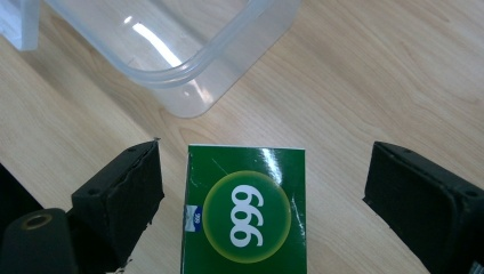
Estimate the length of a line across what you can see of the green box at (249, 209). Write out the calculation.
True size: about 7.3 cm
Opposite edges: (185, 209), (305, 209)
Size in the image = 305 - 185 = 120 px
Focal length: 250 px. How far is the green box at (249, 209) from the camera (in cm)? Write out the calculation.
Distance from the camera = focal length * true size / size in the image = 250 * 7.3 / 120 = 15.2 cm
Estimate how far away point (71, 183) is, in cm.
22.3
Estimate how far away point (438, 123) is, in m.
0.246
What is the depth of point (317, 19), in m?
0.264
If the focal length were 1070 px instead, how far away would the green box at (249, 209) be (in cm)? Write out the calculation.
Distance from the camera = focal length * true size / size in the image = 1070 * 7.3 / 120 = 65.1 cm
